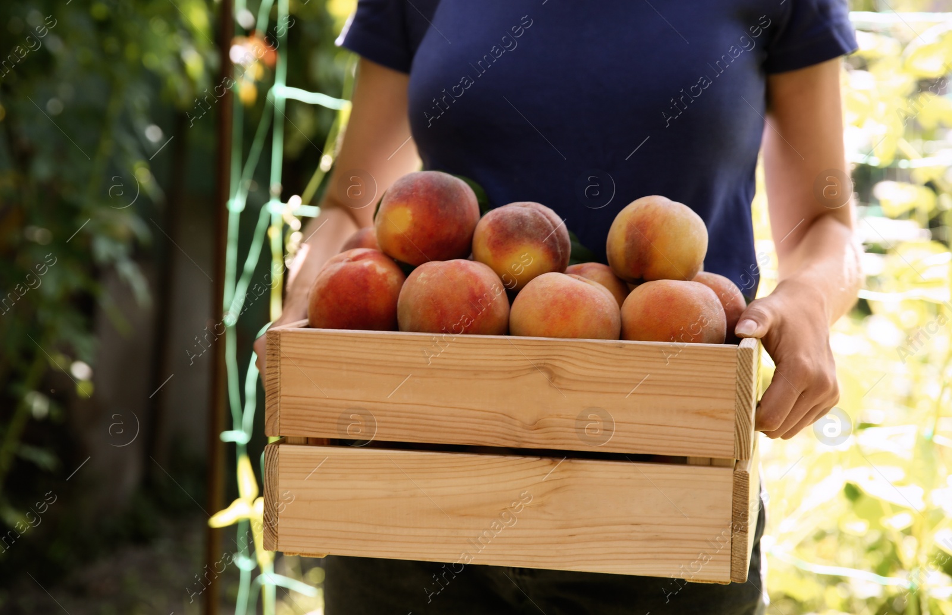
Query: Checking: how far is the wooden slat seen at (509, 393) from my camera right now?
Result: 76.6 cm
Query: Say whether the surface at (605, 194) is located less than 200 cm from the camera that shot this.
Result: yes
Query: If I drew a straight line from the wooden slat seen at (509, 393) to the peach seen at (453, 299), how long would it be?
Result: 8.1 cm
